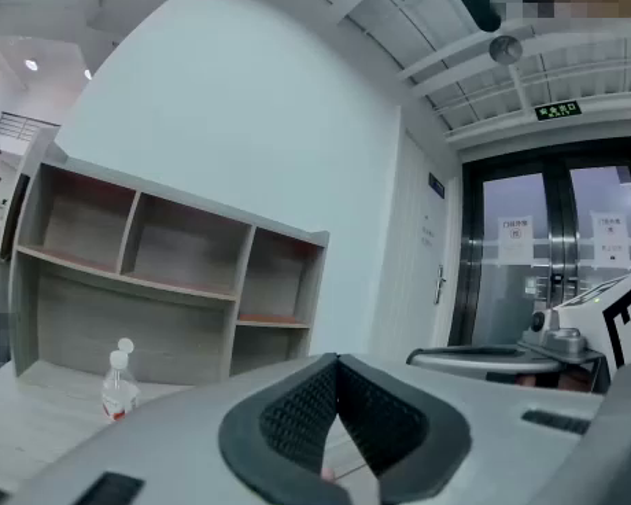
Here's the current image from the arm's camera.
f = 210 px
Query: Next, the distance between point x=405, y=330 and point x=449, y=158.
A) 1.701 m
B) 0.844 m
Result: A
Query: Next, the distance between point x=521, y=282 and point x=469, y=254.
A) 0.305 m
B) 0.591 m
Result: B
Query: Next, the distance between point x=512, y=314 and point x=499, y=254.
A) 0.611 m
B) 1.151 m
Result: A
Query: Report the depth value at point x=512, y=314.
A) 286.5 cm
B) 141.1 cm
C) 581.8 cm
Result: B
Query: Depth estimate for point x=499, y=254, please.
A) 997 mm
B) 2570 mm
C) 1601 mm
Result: C
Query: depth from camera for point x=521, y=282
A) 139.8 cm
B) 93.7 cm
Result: A
